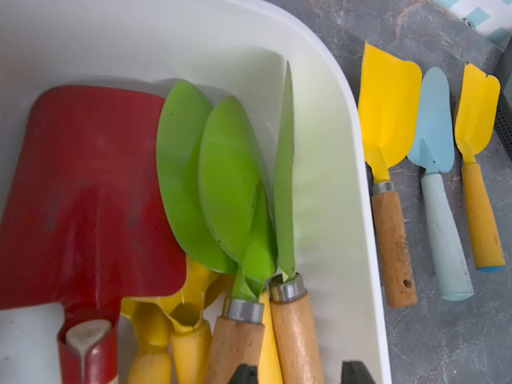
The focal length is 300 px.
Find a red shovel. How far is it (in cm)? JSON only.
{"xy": [86, 246], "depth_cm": 11.7}
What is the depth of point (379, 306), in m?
0.143
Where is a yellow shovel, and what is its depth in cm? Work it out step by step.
Pixel: (391, 78)
Edge pixels: (385, 294), (391, 55)
Apparent size = sqrt((391 - 385)**2 + (294 - 55)**2) = 239 px
Physical size ~ 17.8 cm
Depth = focal length * physical size / apparent size = 300 * 17.8 / 239 = 22.3 cm
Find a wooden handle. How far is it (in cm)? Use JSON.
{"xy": [397, 274], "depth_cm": 21.4}
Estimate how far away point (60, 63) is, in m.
0.131
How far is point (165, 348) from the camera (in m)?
0.131
